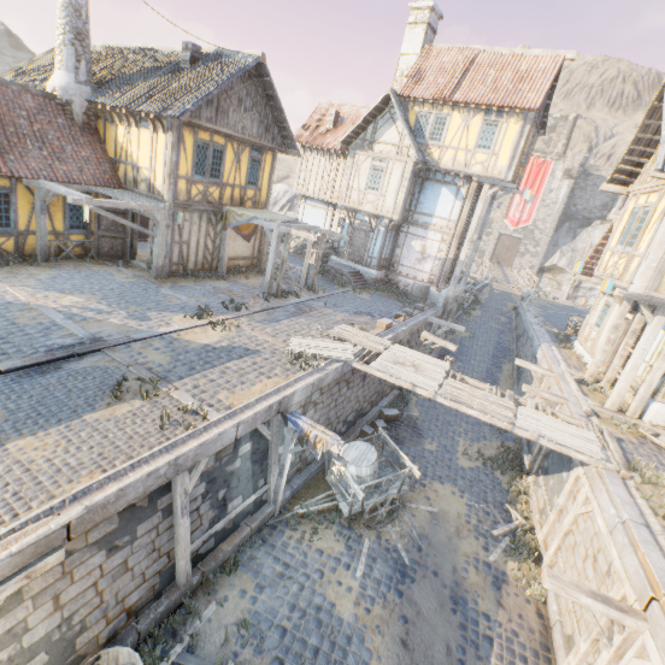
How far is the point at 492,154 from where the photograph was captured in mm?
18269

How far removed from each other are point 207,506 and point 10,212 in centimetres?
1238

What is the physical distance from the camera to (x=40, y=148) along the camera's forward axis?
13.5 meters

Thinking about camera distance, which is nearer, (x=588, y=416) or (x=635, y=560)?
(x=635, y=560)

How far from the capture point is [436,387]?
36.5ft

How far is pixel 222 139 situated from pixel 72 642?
15.7 metres

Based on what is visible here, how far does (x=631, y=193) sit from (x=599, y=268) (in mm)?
2651

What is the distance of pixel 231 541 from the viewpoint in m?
8.73

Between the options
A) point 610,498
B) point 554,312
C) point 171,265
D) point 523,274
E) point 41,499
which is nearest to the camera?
point 41,499

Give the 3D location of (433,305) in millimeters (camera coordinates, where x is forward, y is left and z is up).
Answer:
(20915, -5457, 1487)

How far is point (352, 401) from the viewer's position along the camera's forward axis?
44.3 ft

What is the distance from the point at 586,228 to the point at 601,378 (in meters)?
41.4

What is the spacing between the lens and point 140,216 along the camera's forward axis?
1973 centimetres

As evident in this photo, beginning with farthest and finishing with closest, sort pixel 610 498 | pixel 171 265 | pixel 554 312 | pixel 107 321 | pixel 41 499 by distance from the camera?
pixel 554 312, pixel 171 265, pixel 107 321, pixel 610 498, pixel 41 499

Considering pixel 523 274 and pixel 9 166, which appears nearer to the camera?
pixel 9 166

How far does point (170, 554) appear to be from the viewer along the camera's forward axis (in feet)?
24.1

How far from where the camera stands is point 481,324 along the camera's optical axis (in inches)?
1070

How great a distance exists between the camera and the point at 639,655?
6.27 m

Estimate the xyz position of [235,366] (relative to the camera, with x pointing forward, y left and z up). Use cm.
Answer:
(1012, 254, -89)

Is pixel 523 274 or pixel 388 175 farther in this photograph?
pixel 523 274

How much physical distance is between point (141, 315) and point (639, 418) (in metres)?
16.0

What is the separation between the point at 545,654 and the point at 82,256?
19.0 m

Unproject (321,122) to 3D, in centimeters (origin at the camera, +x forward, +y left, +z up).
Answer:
(2461, 74, 1358)
